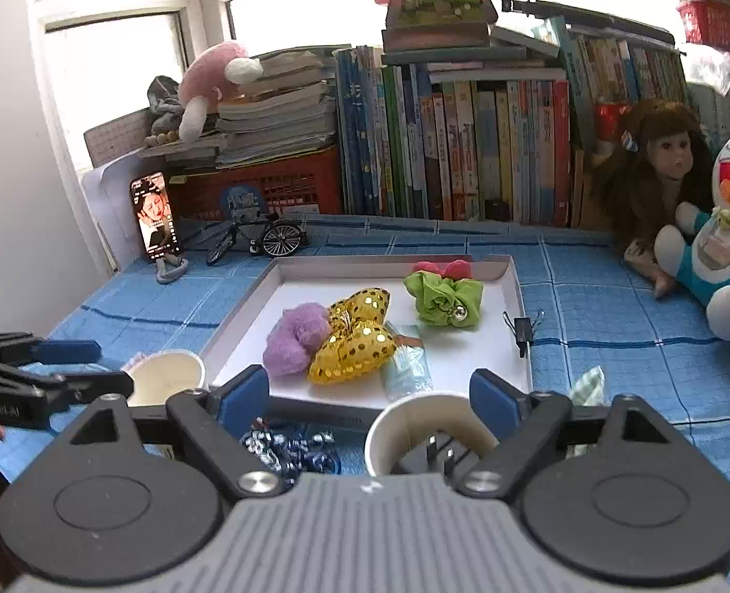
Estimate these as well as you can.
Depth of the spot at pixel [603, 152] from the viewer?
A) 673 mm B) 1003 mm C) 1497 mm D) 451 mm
D)

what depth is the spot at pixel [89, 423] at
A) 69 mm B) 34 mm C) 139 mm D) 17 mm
A)

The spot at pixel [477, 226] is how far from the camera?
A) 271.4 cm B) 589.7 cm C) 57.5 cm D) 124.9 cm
C)

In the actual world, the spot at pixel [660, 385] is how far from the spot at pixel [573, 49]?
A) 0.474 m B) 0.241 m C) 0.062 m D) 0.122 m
A)

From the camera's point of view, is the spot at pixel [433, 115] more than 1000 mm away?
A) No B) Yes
A)

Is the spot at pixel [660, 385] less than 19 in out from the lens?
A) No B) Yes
B)

